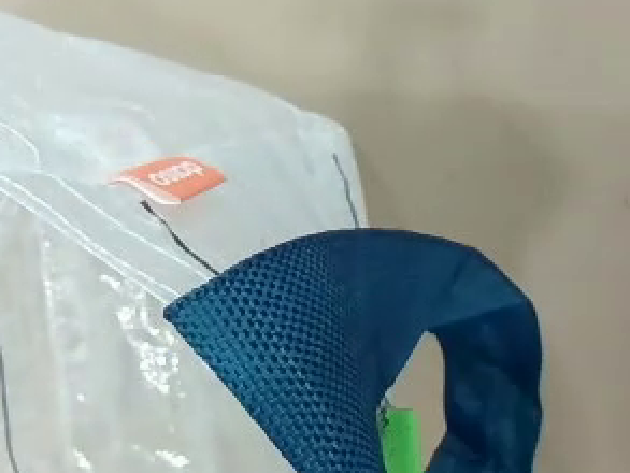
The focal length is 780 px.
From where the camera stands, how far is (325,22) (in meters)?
0.402

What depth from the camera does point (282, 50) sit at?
0.408m

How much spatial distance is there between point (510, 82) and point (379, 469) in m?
0.301

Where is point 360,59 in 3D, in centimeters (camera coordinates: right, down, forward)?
(2.4, -9.2, 39.9)

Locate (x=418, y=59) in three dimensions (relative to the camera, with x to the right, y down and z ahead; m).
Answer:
(0.053, -0.091, 0.392)

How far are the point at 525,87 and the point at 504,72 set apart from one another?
1.3cm

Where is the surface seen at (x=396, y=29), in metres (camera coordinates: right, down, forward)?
(0.042, -0.107, 0.394)

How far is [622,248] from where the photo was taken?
0.374 m

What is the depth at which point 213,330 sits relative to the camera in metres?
0.113

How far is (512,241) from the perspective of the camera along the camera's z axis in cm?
38.7

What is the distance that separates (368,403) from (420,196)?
279 mm

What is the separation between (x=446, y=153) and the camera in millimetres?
392

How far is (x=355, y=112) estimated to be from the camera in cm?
40.1

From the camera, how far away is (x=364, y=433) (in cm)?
11.9

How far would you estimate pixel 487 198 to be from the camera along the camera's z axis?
388mm
